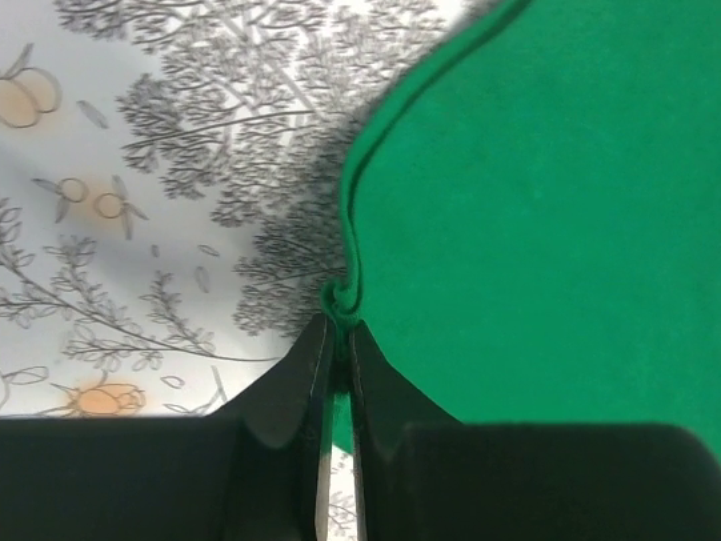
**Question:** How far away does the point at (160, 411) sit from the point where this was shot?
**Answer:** Estimated at 16.9 cm.

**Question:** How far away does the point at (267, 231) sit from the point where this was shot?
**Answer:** Estimated at 14.8 cm.

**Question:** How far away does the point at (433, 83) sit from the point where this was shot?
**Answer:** Estimated at 14.2 cm.

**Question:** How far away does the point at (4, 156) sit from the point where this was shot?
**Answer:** Estimated at 11.5 cm.

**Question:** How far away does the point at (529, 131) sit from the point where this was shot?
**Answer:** Estimated at 16.0 cm.

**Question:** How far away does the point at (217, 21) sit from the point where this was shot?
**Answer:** Estimated at 11.6 cm.

